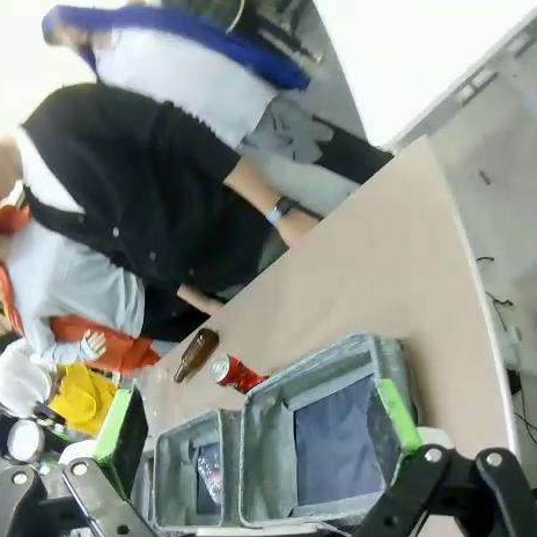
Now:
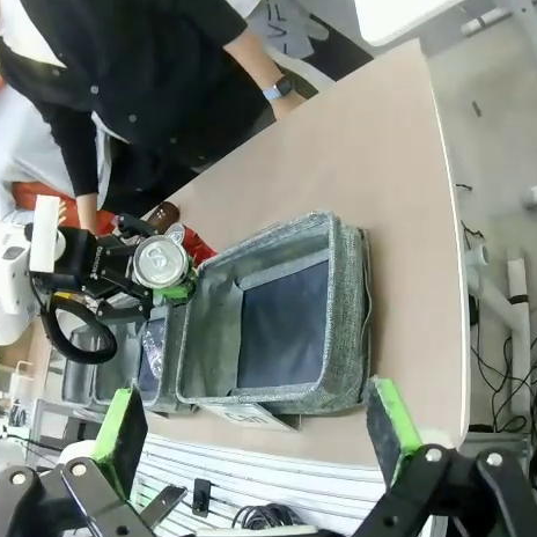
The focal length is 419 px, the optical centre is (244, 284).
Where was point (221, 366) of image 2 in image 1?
[281, 487]
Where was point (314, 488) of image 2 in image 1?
out of view
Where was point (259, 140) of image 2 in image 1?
[287, 260]
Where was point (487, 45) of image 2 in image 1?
[483, 110]
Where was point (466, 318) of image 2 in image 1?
[508, 410]
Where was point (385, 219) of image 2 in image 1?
[420, 327]
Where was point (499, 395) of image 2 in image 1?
out of view
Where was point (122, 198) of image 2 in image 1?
[158, 323]
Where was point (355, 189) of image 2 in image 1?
[387, 301]
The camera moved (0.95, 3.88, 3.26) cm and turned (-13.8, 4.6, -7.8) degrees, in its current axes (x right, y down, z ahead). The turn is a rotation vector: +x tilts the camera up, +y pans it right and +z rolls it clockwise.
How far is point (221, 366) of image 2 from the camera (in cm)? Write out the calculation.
In image 1: (281, 487)
Lens distortion: too large to triangulate
Depth ≈ 64.6 cm
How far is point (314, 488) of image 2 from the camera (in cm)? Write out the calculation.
In image 1: out of view, so can't triangulate
Depth ≈ 61.4 cm
